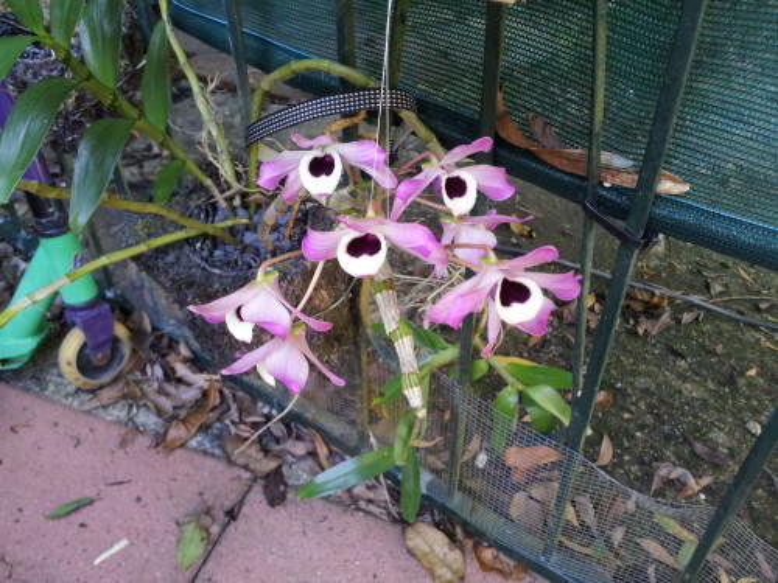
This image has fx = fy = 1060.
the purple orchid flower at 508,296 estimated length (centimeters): 7.4
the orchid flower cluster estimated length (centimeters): 18.1
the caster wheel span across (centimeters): 7.0
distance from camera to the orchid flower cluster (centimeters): 48.7
